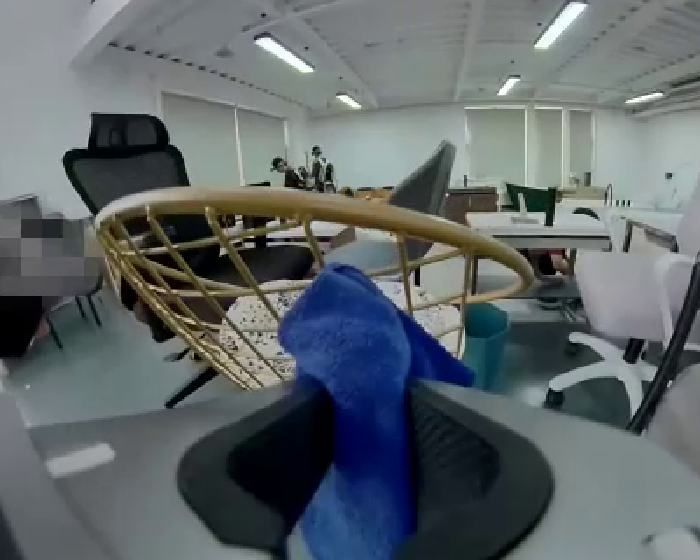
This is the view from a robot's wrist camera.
Question: Estimate, in the real 3D scene, the distance from the spot at pixel column 518, row 49 to the spot at pixel column 494, row 280. Give it in meters.
Answer: 3.91

Question: Point to a blue cloth. If something is missing from the image, reply "None".
Answer: column 352, row 335

